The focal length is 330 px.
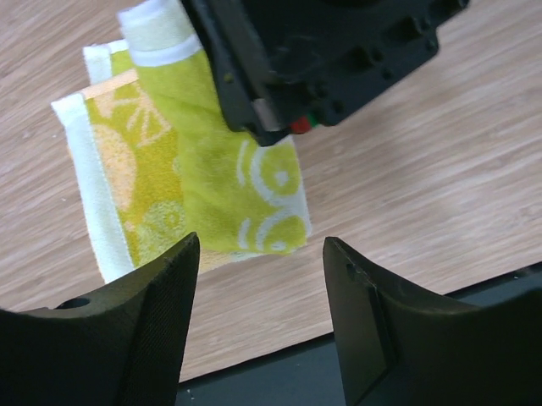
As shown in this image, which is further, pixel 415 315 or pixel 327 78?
pixel 327 78

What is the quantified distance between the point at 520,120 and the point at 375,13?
14.2 centimetres

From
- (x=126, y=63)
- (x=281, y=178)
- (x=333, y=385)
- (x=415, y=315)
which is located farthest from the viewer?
(x=333, y=385)

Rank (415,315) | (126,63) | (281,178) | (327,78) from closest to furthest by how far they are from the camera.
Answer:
(415,315), (327,78), (281,178), (126,63)

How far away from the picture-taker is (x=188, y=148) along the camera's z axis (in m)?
0.18

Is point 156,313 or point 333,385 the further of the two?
point 333,385

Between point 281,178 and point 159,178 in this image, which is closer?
point 281,178

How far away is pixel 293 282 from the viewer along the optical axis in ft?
0.70

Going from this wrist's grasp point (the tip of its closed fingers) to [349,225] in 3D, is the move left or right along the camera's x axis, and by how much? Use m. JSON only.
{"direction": "right", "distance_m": 0.050}

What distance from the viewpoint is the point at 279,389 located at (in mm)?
231

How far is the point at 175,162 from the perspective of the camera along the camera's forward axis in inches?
8.22

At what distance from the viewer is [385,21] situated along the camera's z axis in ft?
0.27

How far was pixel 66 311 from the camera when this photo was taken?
0.221 feet

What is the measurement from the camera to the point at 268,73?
7.1cm

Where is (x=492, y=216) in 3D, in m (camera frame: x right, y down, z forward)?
(0.126, 0.007, 0.188)

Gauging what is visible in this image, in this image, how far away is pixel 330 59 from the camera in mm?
78

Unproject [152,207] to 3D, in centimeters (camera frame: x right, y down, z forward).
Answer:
(-7.8, 0.2, 21.7)

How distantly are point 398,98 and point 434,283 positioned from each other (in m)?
0.11

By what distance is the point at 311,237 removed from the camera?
0.677 feet

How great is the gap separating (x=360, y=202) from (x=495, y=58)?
10.2 cm

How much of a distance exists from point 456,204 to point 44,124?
263 mm

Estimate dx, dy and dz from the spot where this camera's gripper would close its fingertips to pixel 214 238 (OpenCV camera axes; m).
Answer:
(-0.029, 0.001, 0.041)

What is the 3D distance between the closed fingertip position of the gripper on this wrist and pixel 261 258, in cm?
6.7

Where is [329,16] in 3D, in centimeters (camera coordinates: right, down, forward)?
(1.3, -4.3, 7.6)

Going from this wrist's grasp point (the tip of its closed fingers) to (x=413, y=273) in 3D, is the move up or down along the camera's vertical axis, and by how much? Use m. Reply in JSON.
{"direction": "down", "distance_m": 0.024}

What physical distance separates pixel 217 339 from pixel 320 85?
0.20 m

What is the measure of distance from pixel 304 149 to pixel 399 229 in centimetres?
7.4
